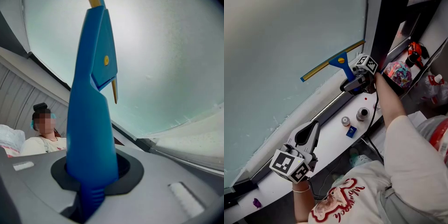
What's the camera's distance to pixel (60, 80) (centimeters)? About 122.6 centimeters.
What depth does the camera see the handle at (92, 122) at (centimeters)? About 5.3 centimeters.
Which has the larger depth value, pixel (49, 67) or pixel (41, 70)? Pixel (41, 70).
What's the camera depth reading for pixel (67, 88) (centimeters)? About 149.1 centimeters.
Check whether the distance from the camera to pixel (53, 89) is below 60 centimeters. No.
